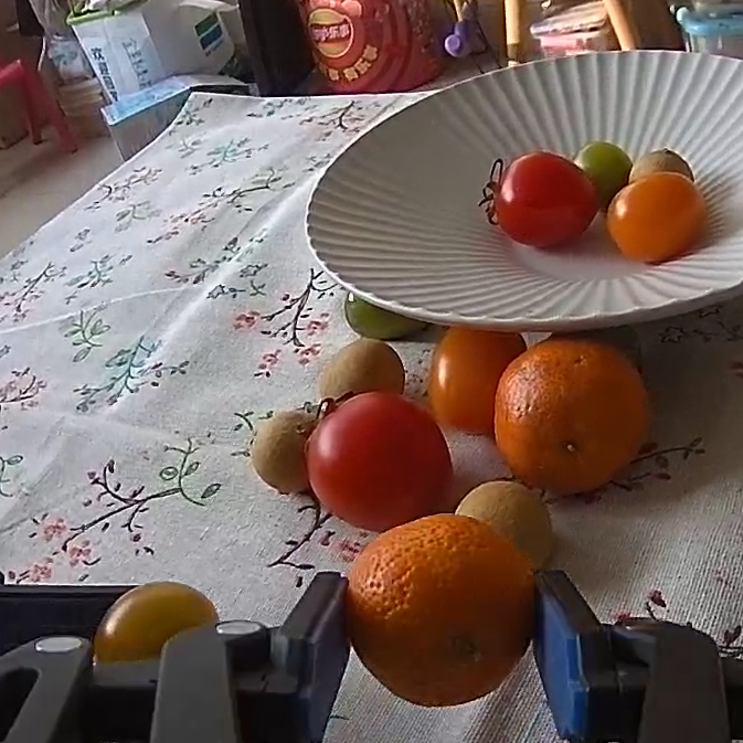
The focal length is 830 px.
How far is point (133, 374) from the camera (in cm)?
32.6
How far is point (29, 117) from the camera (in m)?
1.86
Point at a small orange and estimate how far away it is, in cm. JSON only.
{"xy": [443, 608], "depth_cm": 12.2}
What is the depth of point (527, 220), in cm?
29.5
